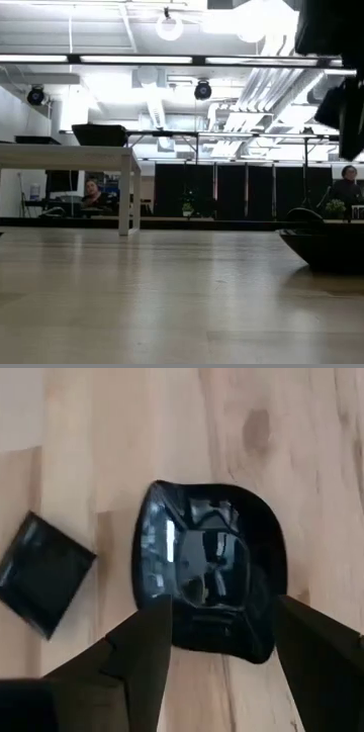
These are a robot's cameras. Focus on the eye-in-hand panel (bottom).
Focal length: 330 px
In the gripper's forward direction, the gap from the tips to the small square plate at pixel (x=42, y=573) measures 9.8cm.
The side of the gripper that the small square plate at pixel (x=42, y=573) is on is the left.
